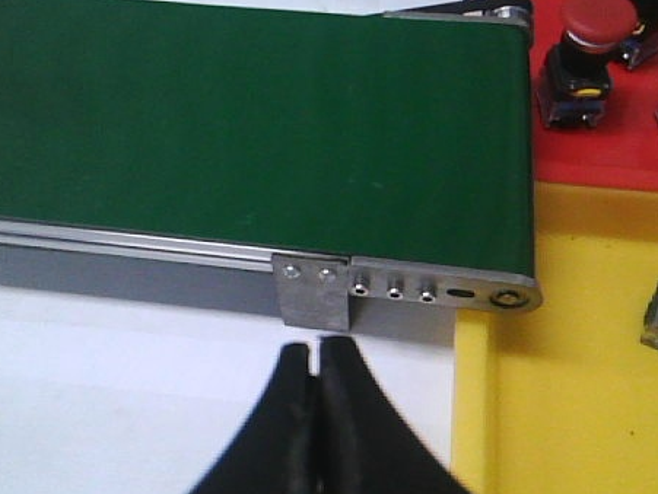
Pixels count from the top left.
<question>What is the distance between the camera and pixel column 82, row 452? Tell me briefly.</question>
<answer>Measured from the camera, pixel column 82, row 452 is 33.7 centimetres away.</answer>
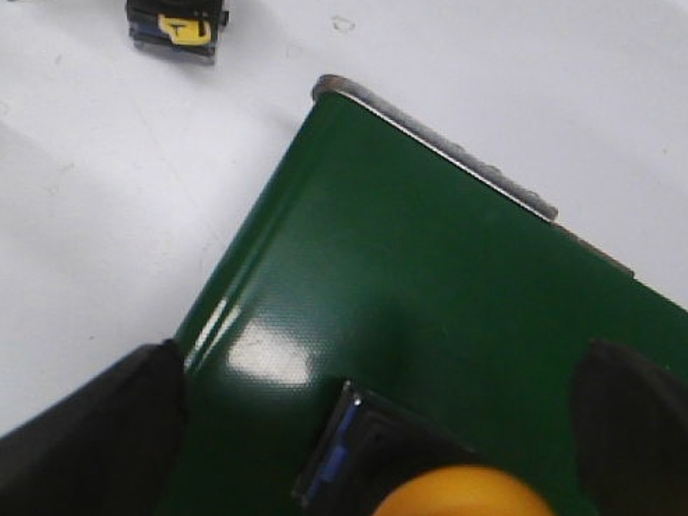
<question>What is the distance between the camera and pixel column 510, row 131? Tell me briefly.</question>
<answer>Measured from the camera, pixel column 510, row 131 is 28.0 centimetres away.</answer>
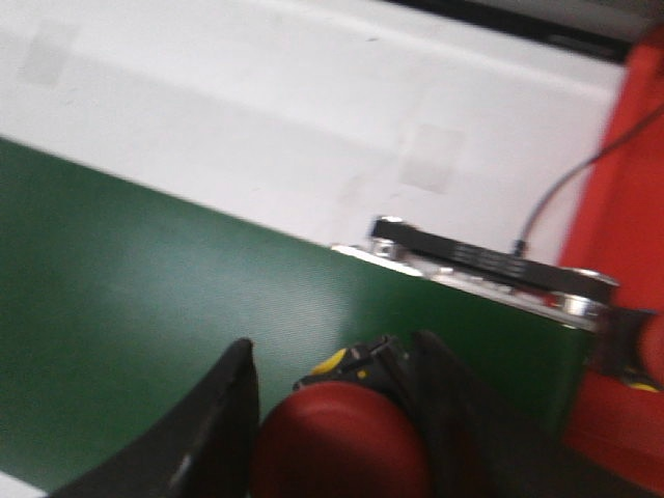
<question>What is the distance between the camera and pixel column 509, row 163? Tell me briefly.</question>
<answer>Measured from the camera, pixel column 509, row 163 is 30.8 centimetres away.</answer>
